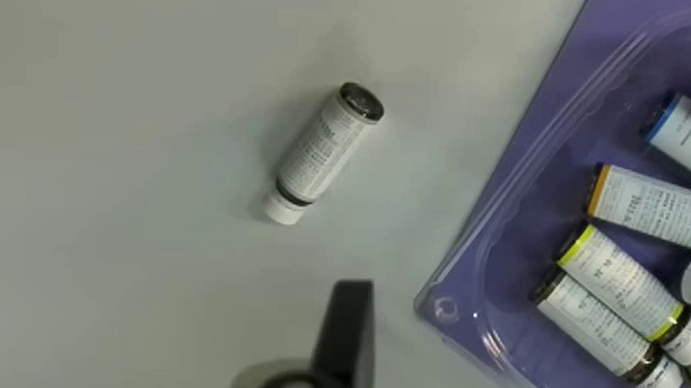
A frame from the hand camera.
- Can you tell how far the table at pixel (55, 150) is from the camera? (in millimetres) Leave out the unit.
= 491
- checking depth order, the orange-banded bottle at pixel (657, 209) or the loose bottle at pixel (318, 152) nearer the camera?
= orange-banded bottle
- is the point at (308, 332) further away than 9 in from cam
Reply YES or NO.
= YES
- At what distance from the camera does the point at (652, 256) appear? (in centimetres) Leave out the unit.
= 35.9
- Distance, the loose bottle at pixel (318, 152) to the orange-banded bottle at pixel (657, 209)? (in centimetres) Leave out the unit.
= 15.8
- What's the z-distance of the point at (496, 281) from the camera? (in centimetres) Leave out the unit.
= 40.2
